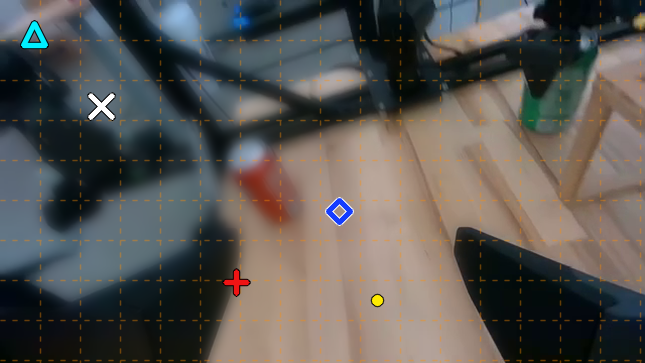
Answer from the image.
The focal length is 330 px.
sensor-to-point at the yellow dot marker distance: 376 mm
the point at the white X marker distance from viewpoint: 3066 mm
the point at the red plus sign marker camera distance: 453 mm
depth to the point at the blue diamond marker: 474 mm
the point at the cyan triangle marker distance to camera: 1750 mm
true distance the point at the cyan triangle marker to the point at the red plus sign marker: 2139 mm
